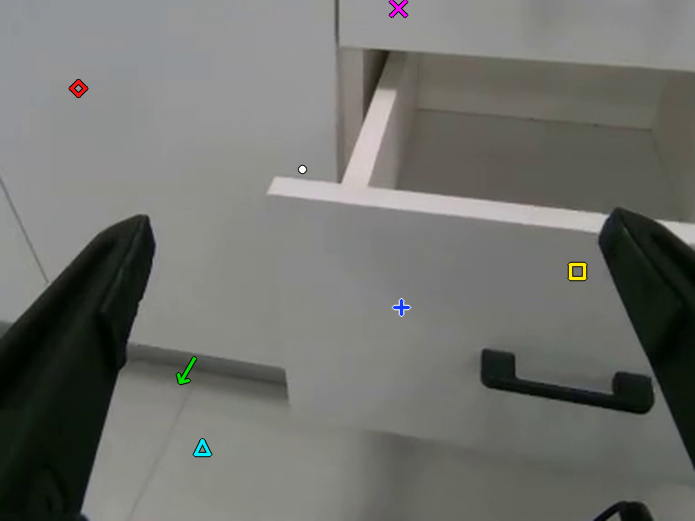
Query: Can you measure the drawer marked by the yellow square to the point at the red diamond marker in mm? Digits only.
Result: 477
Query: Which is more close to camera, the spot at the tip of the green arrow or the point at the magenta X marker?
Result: point at the magenta X marker
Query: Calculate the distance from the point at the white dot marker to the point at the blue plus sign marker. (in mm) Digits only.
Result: 242
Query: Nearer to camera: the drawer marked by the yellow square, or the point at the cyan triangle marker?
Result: drawer marked by the yellow square
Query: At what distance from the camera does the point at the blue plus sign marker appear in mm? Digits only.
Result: 372
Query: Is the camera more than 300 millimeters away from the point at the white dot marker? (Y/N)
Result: Y.
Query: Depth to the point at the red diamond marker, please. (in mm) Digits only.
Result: 557
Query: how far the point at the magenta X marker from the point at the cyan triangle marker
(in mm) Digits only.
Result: 584
